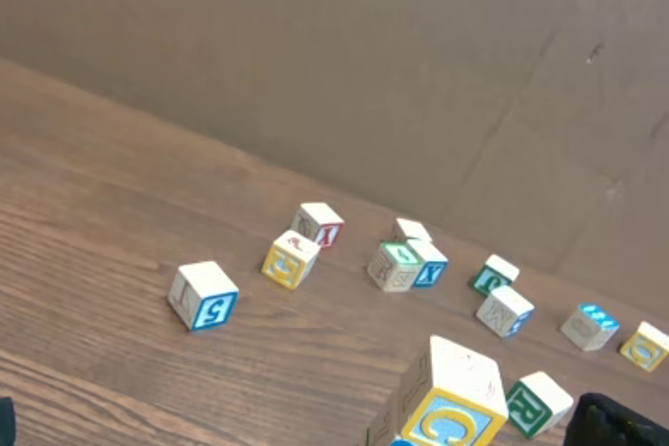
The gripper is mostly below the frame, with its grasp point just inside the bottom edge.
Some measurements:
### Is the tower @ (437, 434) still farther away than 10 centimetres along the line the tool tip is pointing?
No.

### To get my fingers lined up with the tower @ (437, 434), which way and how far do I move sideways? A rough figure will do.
I'd say 6 centimetres right.

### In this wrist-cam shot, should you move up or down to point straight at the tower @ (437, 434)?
Needs to go down.

